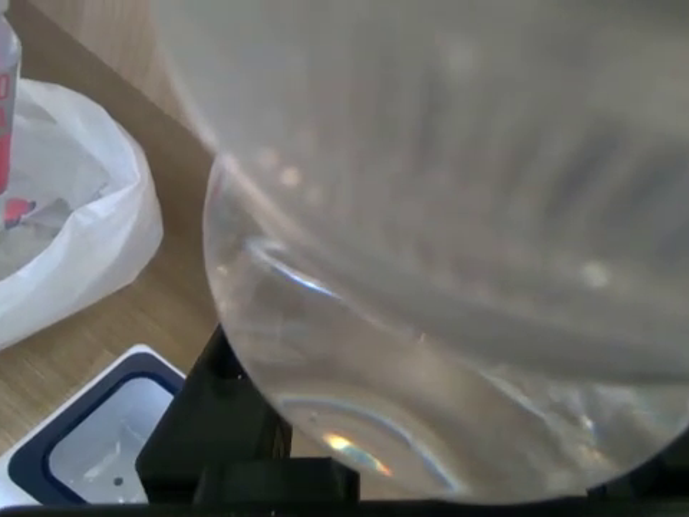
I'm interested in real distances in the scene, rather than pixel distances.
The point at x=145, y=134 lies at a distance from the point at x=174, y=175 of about 7 cm.
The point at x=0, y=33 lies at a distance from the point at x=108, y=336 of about 21 cm.
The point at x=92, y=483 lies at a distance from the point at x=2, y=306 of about 12 cm.
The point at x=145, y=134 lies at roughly 56 cm from the camera.
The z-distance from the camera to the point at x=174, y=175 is 54 cm.
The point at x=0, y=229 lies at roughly 39 cm from the camera.
